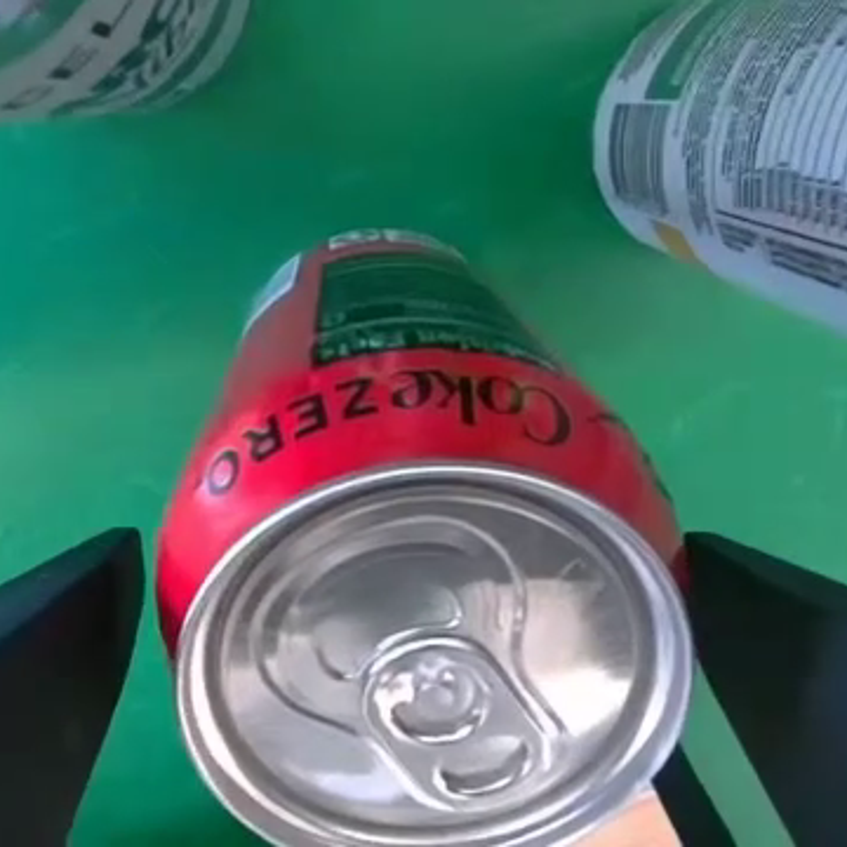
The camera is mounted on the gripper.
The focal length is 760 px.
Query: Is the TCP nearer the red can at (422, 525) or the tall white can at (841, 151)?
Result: the red can
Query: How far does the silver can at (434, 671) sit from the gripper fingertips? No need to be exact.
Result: 1 inch
